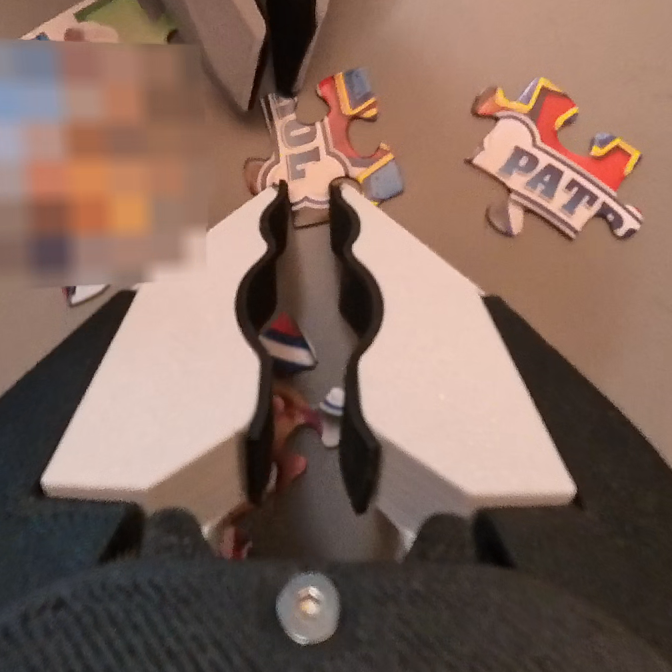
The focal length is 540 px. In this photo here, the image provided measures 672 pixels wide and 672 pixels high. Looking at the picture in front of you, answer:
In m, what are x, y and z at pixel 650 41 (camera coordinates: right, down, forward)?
(0.092, -0.087, 0.148)

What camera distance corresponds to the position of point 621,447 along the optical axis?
7.4 centimetres

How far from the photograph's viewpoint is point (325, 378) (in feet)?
0.516

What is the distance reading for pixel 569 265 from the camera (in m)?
0.155

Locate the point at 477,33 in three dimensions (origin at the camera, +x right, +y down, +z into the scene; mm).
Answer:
(42, -90, 147)

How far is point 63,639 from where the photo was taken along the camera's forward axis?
53 millimetres

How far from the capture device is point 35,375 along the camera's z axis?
0.258ft

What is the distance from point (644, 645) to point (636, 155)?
0.450 ft

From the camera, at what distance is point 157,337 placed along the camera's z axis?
0.279 feet

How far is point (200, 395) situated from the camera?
0.254 ft

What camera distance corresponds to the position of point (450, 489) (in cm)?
6.9

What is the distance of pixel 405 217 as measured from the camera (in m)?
0.153

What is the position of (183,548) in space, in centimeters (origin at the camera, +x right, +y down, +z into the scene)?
(-1.7, 2.2, 6.2)
